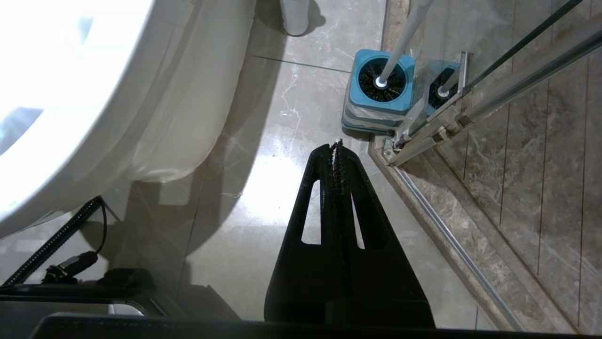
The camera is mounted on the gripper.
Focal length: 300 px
**Question:** Which is further into the scene, the spot at pixel (x=464, y=118) or the spot at pixel (x=214, y=165)?
**Answer:** The spot at pixel (x=214, y=165).

**Question:** How far is the spot at pixel (x=393, y=64) from where the picture was taken?
**Answer:** 45.5 cm.

**Question:** Looking at this photo, what's the depth of the spot at pixel (x=484, y=253)?
**Answer:** 54.5 cm.

**Question:** For this image, determine the depth of the spot at pixel (x=509, y=259).
**Answer:** 55.1 cm.

**Question:** Determine the distance from the spot at pixel (x=263, y=254) to the spot at pixel (x=509, y=259).
**Answer:** 45.9 cm.

